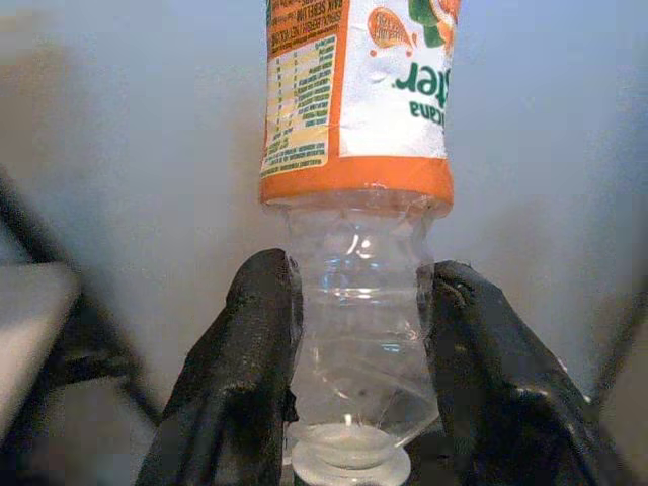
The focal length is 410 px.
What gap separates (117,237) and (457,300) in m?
0.447

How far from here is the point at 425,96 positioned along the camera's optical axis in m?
0.091

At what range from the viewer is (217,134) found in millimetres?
395

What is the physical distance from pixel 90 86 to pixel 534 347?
412 mm

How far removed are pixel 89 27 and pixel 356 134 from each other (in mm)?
352

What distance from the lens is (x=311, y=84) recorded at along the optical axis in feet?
0.304

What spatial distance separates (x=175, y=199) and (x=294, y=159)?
0.375 meters

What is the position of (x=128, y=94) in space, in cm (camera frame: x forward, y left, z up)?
(36.7, 18.1, 13.5)

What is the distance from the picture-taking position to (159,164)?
40.8 cm

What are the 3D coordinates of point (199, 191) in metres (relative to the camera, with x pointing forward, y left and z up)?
(0.430, 0.135, 0.054)

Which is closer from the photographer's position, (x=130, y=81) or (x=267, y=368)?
(x=267, y=368)

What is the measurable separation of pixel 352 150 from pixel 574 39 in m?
0.421

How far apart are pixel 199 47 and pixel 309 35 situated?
303 mm

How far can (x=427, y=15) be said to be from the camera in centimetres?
9.1

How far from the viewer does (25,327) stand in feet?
1.110

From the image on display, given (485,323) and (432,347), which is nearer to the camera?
(485,323)

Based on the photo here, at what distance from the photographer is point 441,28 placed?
0.307 ft

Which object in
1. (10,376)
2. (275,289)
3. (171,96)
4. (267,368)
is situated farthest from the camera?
(171,96)

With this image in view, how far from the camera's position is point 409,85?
0.294ft

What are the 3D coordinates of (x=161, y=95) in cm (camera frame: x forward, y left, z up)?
(37.0, 15.2, 13.5)

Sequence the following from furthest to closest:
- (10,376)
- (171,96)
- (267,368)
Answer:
(171,96), (10,376), (267,368)

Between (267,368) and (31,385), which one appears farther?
(31,385)

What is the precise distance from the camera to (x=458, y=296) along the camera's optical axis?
0.283 feet
